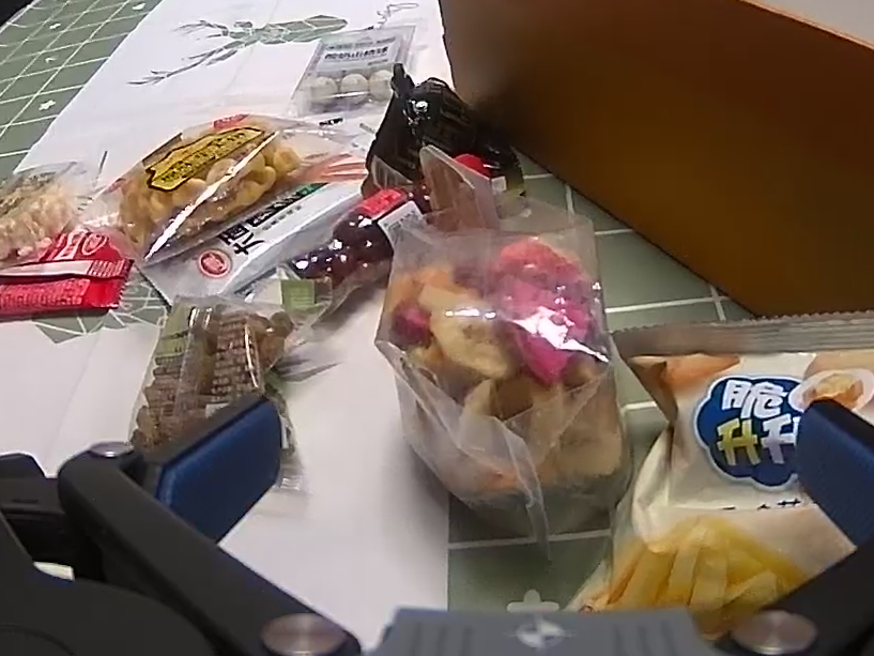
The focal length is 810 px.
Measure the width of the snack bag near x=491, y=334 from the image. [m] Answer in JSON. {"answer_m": 0.060}
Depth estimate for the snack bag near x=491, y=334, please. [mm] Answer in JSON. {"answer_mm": 208}
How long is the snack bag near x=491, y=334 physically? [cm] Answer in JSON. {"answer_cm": 11.1}
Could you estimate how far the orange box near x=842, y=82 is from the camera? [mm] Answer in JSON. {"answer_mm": 210}
